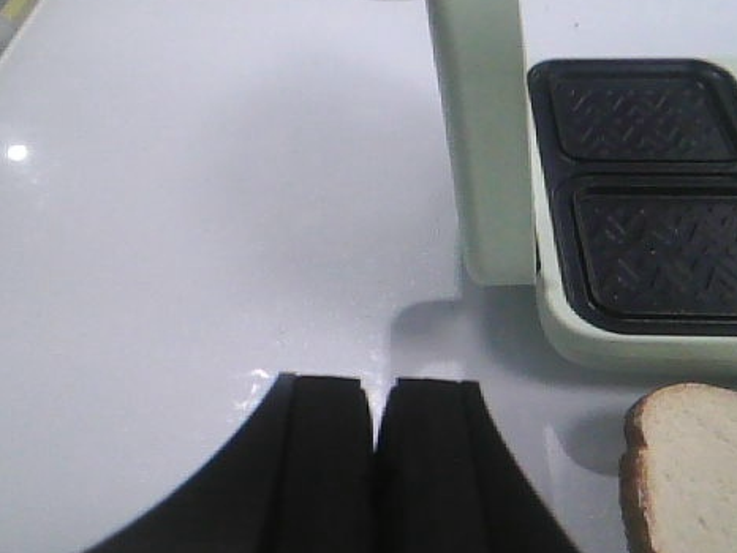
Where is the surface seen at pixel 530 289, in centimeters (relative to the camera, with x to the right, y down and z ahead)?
(9.8, 0.8, 46.6)

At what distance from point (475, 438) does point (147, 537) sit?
0.042 meters

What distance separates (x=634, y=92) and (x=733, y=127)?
0.218 ft

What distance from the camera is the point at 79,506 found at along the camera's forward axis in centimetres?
38.5

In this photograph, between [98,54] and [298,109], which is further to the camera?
[98,54]

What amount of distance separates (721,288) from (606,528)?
0.133m

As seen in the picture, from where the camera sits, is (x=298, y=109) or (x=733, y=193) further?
(x=298, y=109)

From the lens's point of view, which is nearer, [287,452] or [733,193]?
[287,452]

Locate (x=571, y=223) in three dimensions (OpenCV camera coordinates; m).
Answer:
(0.112, -0.029, 0.426)

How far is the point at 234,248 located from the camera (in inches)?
19.80

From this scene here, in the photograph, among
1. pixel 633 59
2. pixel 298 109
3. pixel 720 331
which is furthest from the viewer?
pixel 298 109

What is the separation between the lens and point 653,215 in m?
0.431

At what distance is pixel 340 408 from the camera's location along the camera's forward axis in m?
0.108

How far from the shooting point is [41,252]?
506mm

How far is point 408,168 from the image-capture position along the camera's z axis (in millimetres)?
552

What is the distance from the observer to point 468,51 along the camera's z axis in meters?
0.262

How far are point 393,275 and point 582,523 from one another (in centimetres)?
18.3

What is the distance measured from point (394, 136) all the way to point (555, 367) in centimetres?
23.2

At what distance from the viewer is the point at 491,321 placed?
1.490 ft

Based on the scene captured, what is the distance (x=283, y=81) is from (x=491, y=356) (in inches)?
12.47

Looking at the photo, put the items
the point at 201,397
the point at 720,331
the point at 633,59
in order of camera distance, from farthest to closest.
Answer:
1. the point at 633,59
2. the point at 201,397
3. the point at 720,331

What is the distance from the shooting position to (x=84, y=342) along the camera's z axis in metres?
0.454

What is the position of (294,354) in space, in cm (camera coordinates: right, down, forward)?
(-4.2, 4.5, 44.3)
